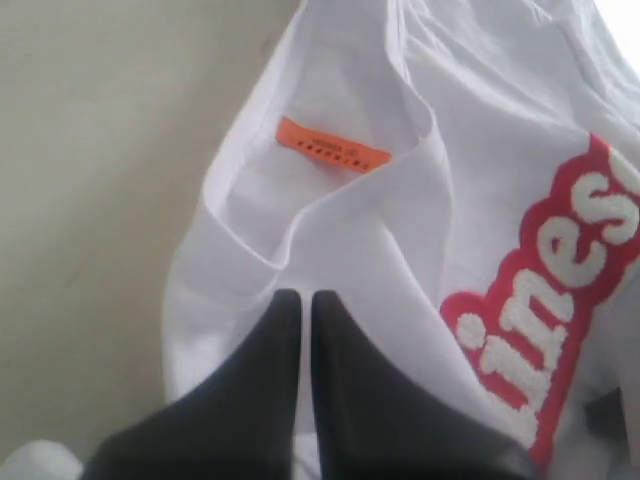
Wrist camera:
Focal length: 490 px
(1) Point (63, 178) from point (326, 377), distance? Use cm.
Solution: From point (63, 178) to point (326, 377) it is 16.3 cm.
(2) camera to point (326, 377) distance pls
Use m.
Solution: The camera is separated from point (326, 377) by 0.074 m.
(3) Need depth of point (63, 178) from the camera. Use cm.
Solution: From the lens, point (63, 178) is about 19.6 cm away.
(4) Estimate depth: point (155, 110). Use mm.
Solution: The camera is separated from point (155, 110) by 215 mm.
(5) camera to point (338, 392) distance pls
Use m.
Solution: The estimated depth of point (338, 392) from the camera is 0.070 m.
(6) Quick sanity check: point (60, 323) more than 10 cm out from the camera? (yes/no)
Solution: yes
